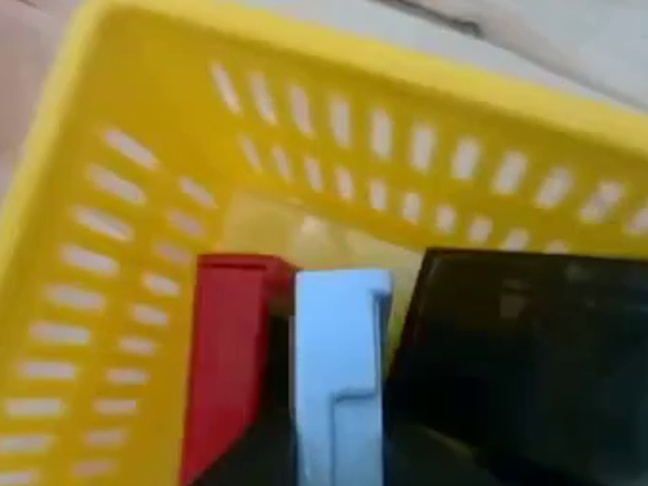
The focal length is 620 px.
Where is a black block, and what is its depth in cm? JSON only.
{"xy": [580, 381], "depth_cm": 9.4}
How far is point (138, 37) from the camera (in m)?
0.098
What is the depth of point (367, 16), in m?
0.144
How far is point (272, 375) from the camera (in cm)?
10.7
